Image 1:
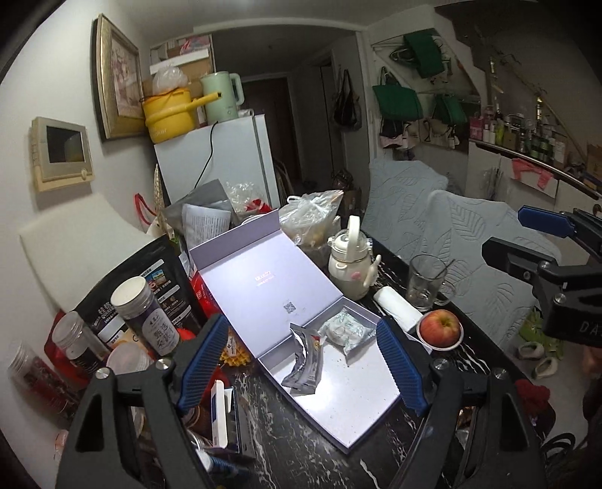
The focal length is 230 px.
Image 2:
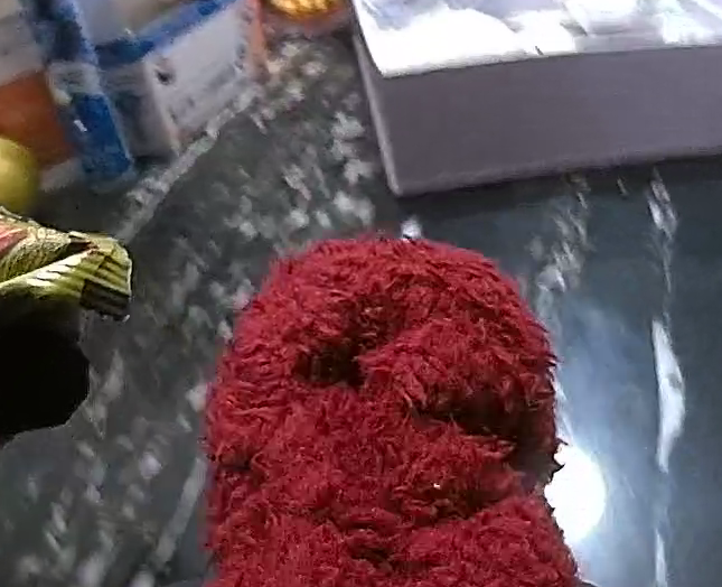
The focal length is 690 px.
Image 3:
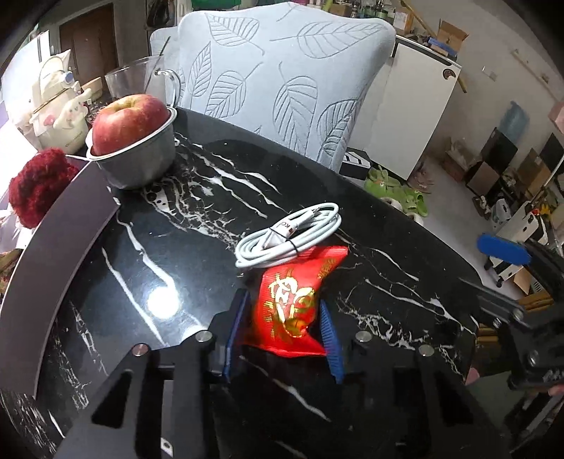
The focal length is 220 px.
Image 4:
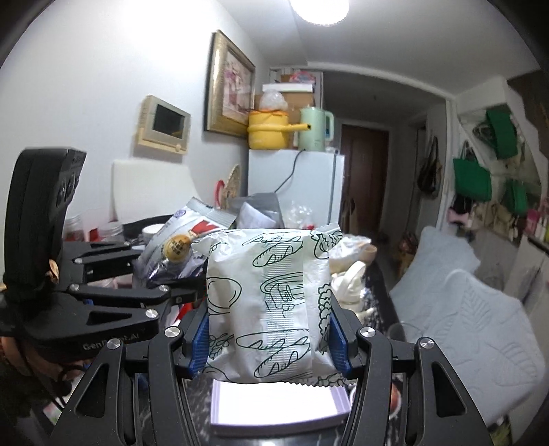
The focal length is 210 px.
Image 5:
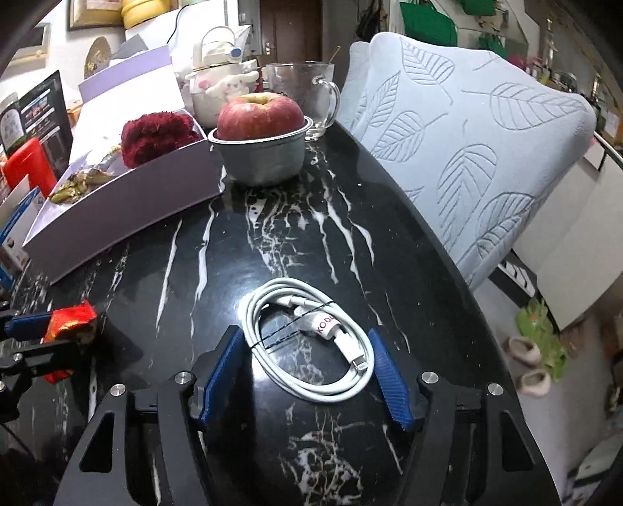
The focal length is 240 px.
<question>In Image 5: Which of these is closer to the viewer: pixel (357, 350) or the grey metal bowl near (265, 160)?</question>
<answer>Pixel (357, 350)</answer>
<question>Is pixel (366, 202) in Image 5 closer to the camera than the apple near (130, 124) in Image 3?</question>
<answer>No</answer>
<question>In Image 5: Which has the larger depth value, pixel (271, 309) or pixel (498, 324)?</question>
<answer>Pixel (498, 324)</answer>
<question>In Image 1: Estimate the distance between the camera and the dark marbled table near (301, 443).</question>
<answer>27.5 cm</answer>
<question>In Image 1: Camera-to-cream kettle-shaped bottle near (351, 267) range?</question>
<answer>46.6 cm</answer>
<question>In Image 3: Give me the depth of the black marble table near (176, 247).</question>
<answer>14.4 cm</answer>
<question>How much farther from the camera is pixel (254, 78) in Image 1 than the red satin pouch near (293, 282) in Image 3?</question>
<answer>272.3 cm</answer>
